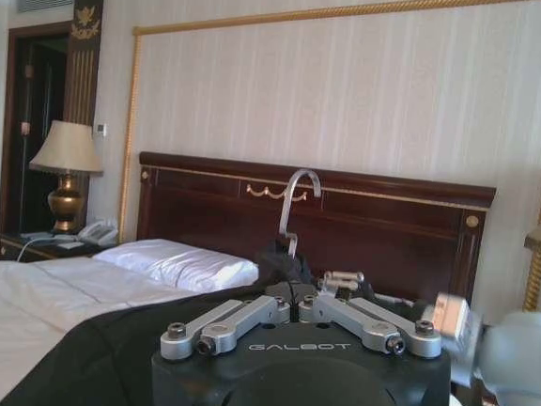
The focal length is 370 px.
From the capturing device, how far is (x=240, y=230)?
204.1 cm

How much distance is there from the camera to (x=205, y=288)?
164.8cm

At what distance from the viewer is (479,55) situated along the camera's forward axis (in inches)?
61.40

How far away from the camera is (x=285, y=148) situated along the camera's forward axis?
6.473 feet

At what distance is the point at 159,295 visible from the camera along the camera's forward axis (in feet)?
4.351

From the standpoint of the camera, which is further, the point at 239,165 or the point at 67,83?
the point at 67,83

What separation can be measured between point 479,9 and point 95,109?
7.920 ft

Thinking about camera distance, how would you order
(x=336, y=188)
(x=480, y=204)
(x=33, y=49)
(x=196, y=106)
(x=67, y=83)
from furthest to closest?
(x=33, y=49) → (x=67, y=83) → (x=196, y=106) → (x=336, y=188) → (x=480, y=204)

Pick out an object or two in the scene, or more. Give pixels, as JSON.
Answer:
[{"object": "silver wire hook", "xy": [285, 214]}]

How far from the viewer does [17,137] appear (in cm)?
323.2

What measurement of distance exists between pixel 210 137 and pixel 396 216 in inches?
45.29

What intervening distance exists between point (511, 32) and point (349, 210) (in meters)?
0.986

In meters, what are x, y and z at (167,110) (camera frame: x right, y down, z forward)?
(-0.650, -0.585, 2.338)

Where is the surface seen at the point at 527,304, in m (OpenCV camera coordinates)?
(1.025, 0.403, 1.465)

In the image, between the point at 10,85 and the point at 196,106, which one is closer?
the point at 196,106

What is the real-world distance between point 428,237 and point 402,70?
2.528 ft

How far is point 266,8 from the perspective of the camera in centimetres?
201.6

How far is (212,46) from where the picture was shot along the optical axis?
2.172 metres
